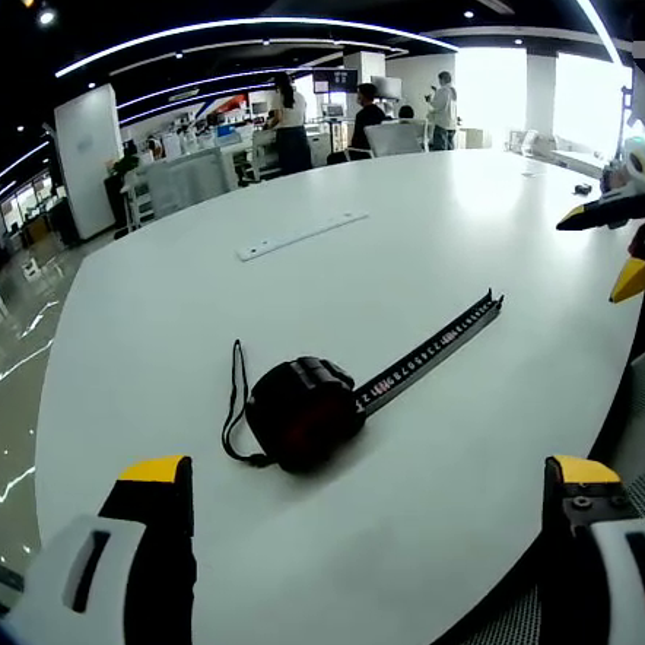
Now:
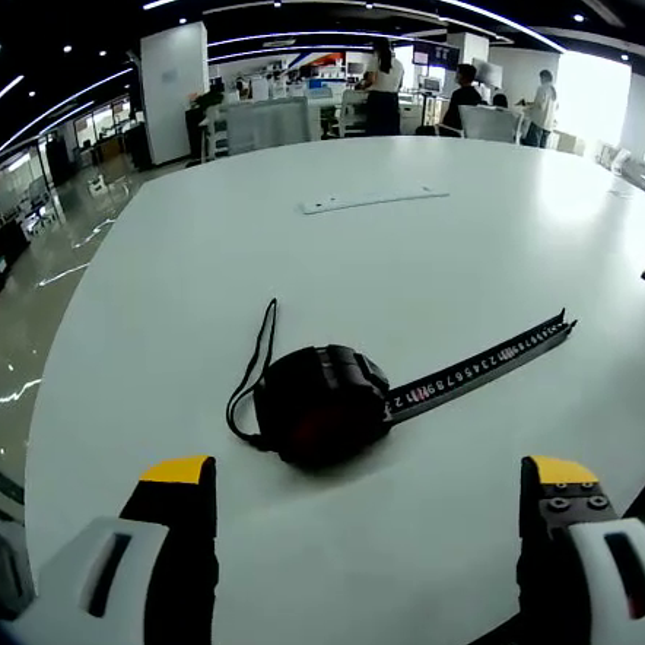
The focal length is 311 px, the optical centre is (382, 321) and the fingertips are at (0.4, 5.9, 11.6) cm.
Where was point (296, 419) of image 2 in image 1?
[287, 425]
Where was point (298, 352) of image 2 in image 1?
[274, 369]
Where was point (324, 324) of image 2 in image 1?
[286, 351]
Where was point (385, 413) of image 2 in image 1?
[358, 406]
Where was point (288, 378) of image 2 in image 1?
[272, 391]
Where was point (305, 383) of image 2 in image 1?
[287, 390]
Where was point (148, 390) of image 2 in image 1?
[143, 442]
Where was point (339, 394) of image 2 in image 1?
[317, 393]
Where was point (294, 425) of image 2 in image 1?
[285, 431]
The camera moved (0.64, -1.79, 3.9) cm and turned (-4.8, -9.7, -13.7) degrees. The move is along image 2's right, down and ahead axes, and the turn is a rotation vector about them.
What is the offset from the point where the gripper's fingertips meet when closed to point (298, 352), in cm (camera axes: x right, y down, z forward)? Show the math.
In image 1: (274, 369)
Lens distortion: small
Without the rotation = (274, 369) rotated by (4.8, 9.7, 13.7) degrees = (326, 322)
Parallax in y = 322 - 352 = -30 px
Pixels from centre = 322 - 321 = 1 px
Depth = (focal length * move down - pixels from centre * move ahead) / parallax = (311 * (-1.79) - 1 * 3.9) / (-30) = (-556.69 - 3.9) / (-30) = -560.59 / (-30) = 18.7 cm
Right of the camera: about -5.2 cm
Down from the camera: about 1.9 cm
Offset = (right, down, depth) - fingertips = (-5.2, 1.9, 18.7) - (0.4, 5.9, 11.6) = (-5.6, -4.0, 7.1) cm
Between the fingers? no
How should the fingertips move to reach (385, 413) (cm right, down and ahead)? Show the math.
In image 1: (358, 406)
Lens distortion: small
Without the rotation = (358, 406) rotated by (4.8, 9.7, 13.7) degrees = (394, 377)
Parallax in y = 377 - 413 = -36 px
Pixels from centre = 377 - 321 = 56 px
Depth = (focal length * move down - pixels from centre * move ahead) / parallax = (311 * (-1.79) - 56 * 3.9) / (-36) = (-556.69 - 218.4) / (-36) = -775.09 / (-36) = 21.5 cm
Right of the camera: about 0.2 cm
Down from the camera: about 6.6 cm
Offset = (right, down, depth) - fingertips = (0.2, 6.6, 21.5) - (0.4, 5.9, 11.6) = (-0.2, 0.7, 9.9) cm
Between the fingers? no
